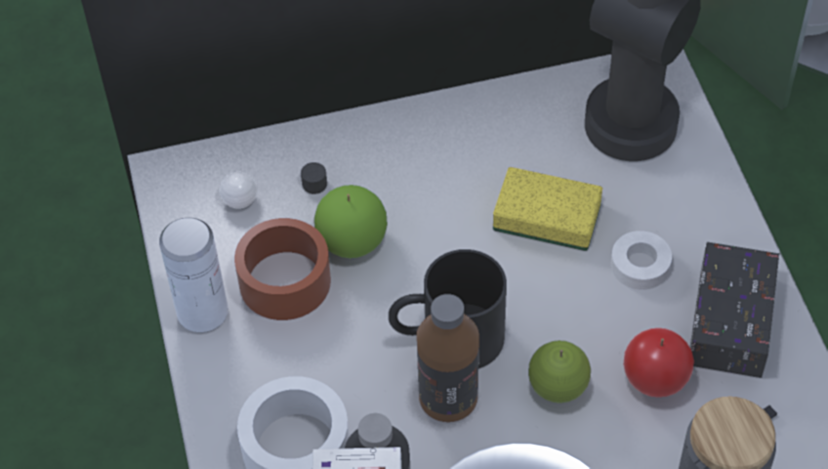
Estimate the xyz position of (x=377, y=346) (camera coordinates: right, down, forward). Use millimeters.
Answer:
(-37, 114, 1680)

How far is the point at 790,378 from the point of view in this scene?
1.646 meters

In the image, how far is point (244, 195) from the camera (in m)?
1.760

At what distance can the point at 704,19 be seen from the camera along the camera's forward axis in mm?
3065

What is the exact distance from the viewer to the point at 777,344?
1670 mm

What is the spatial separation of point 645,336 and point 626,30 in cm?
31.2

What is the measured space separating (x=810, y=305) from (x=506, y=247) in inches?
46.08

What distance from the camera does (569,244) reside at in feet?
5.716

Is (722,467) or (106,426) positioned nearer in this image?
(722,467)

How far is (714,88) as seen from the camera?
3055 mm

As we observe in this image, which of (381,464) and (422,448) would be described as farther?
(422,448)

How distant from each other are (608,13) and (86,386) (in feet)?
4.434

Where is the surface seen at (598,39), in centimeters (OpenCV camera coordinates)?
(22.3, -23.6, 200.4)

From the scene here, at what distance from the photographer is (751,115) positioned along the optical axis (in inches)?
118.65

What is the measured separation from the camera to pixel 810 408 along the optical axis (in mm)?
1626

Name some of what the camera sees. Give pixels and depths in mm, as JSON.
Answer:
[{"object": "mug", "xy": [475, 292], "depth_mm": 1682}, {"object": "sponge", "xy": [547, 208], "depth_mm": 1739}]

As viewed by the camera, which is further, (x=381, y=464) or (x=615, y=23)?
(x=615, y=23)

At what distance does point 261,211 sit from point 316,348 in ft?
0.614
